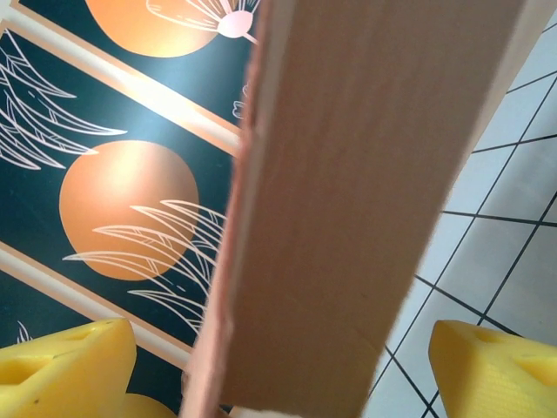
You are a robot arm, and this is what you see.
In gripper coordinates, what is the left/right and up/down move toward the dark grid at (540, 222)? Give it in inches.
Move the gripper 9.4 inches right and 3.0 inches down.
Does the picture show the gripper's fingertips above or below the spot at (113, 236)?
The gripper's fingertips appear below the spot at (113, 236) in the picture.
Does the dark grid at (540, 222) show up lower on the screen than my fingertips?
No.
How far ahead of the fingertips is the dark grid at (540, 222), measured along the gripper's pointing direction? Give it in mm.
207 millimeters along the approach axis.
